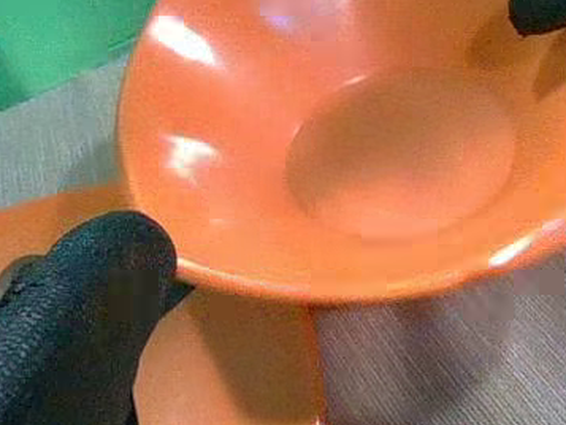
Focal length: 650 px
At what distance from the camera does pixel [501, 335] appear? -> 20.0 cm
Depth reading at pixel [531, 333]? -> 19.9 cm
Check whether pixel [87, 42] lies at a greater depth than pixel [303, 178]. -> yes
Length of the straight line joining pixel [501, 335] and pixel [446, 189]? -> 5.9 cm
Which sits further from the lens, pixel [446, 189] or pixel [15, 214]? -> pixel [15, 214]
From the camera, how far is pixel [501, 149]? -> 23.8 cm
